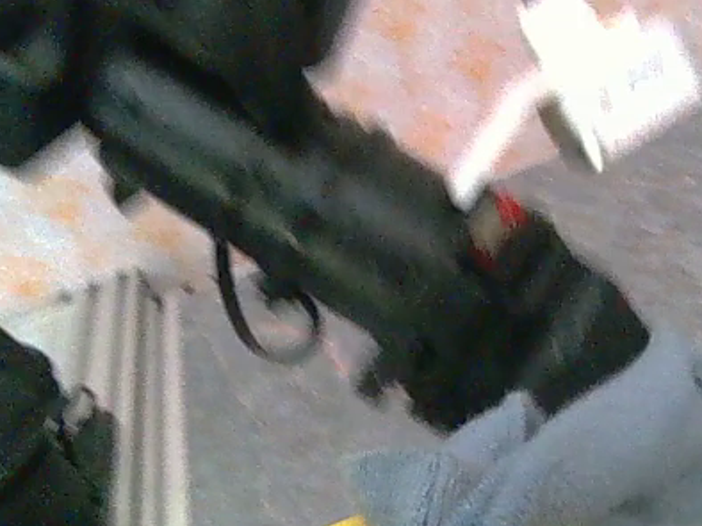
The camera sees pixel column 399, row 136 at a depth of 73 cm.
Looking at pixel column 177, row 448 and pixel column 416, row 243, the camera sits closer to pixel column 416, row 243.
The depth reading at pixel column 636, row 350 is 18 cm.
